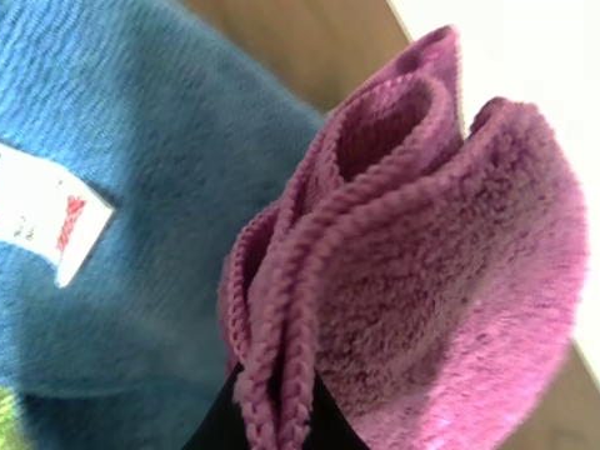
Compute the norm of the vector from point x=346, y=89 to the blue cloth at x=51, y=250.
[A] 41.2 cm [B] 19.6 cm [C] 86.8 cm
B
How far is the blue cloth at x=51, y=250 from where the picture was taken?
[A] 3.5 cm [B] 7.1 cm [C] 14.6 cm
C
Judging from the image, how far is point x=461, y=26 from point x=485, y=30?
1.6 cm
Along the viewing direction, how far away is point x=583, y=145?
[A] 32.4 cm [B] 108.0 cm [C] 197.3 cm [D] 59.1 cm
A
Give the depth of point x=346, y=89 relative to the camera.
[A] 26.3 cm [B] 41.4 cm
A
